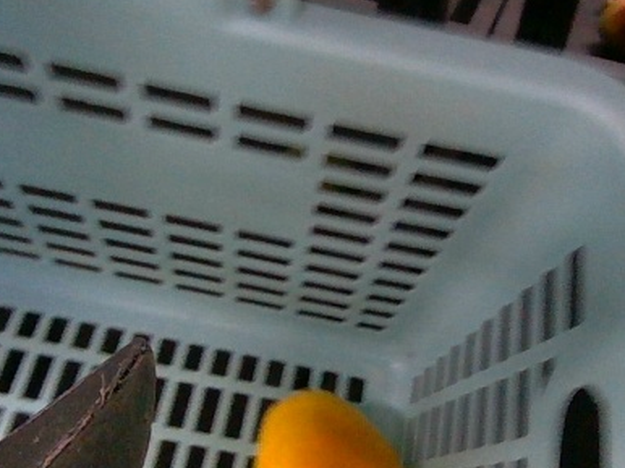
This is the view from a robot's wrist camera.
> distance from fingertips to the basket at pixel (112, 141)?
16.7cm
